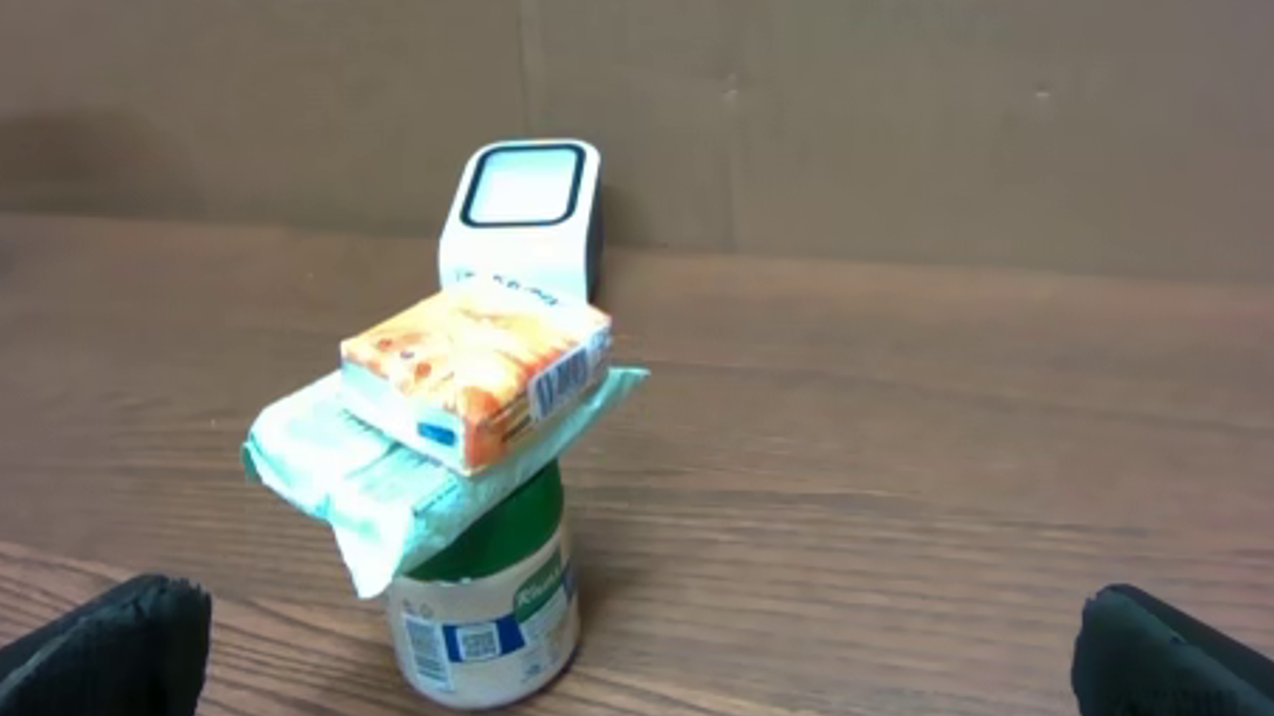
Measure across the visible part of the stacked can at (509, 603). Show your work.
Actual span ≈ 6.8 cm
Edge pixels: (410, 681), (570, 556)
Apparent span = sqrt((570 - 410)^2 + (681 - 556)^2) = 203 px
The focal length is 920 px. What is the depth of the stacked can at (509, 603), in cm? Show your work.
Depth = focal length * actual span / apparent span = 920 * 6.8 / 203 = 30.8 cm
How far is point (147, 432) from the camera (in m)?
0.489
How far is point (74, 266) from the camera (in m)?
0.723
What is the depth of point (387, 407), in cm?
26.7
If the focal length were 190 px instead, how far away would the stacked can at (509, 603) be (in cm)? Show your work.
Depth = focal length * actual span / apparent span = 190 * 6.8 / 203 = 6.4 cm
